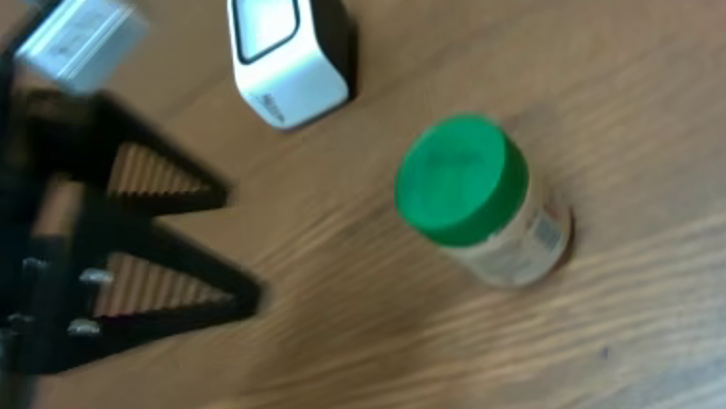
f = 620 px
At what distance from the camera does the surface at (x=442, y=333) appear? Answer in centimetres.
36.7cm

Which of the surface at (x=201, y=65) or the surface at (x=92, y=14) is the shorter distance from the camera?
The surface at (x=92, y=14)

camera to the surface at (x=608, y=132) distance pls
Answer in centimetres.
35.6cm

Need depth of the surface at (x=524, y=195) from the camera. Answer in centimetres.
29.6cm

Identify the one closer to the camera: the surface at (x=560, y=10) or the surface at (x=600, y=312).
The surface at (x=600, y=312)

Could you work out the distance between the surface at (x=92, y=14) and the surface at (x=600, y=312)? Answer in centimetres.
26.1cm

